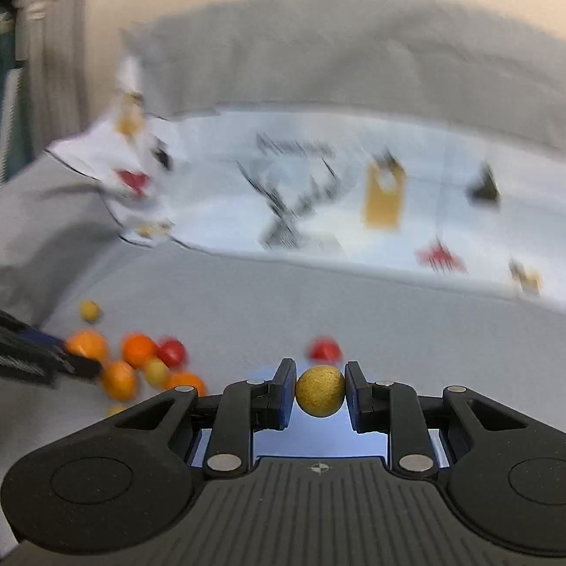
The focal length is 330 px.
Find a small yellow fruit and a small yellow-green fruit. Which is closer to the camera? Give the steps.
Small yellow fruit: pixel (155, 370), depth: about 28.3 cm
Small yellow-green fruit: pixel (320, 388), depth: about 12.9 cm
Compare the depths: 12.9 < 28.3
Closer: small yellow-green fruit
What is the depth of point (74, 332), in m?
0.328
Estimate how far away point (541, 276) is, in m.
0.437
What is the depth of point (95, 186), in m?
0.389
